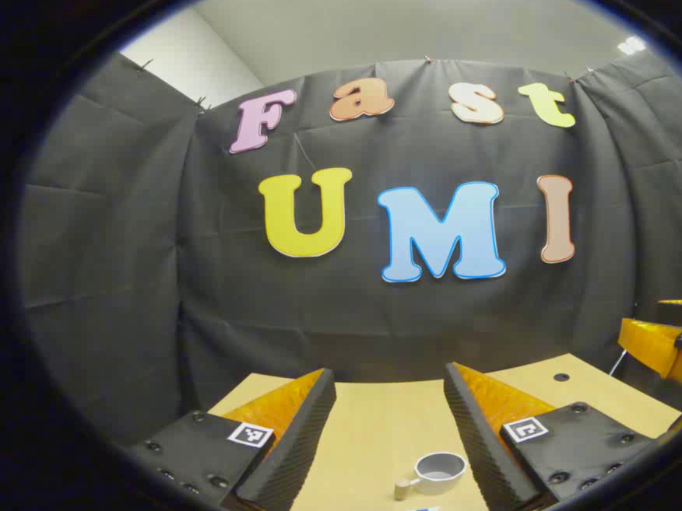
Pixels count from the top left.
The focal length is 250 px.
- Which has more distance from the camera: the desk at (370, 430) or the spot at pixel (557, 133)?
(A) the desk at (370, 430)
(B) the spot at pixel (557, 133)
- B
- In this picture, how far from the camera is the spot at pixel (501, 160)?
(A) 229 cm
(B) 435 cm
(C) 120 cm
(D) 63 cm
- D
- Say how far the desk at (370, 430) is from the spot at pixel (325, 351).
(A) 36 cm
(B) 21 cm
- A
